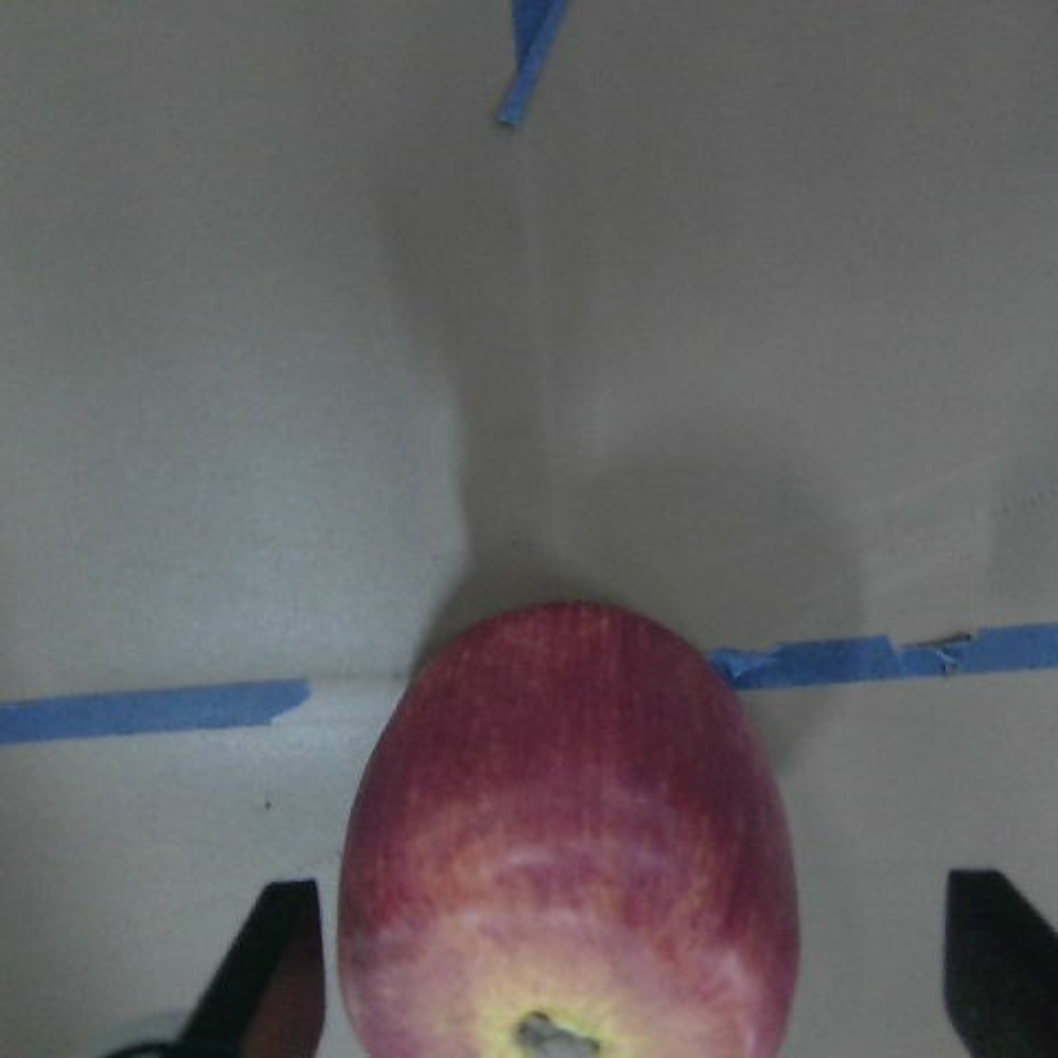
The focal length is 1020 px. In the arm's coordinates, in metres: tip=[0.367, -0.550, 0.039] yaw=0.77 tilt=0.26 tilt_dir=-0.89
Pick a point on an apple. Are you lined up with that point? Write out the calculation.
Apple: at (569, 887)
Where the gripper would land: (627, 900)
Offset right in the picture ≈ -0.009 m
Offset up in the picture ≈ 0.018 m
Picture right, in the arm's axes = (cos(yaw), sin(yaw)) = (cos(0.77), sin(0.77)) = (0.718, 0.696)
Picture up, in the arm's axes = (-sin(yaw), cos(yaw)) = (-0.696, 0.718)
Move = offset right · picture right + offset up · picture up = -0.009 · (0.718, 0.696) + 0.018 · (-0.696, 0.718) = (-0.019, 0.007) m
Target = tip + move = (0.367, -0.550) + (-0.019, 0.007) = (0.348, -0.543) m
Length of the move = √((-0.019)² + 0.007²) = 0.02025 m
Lined up (within 0.02 m)? 0.02025 ≥ 0.02, so no
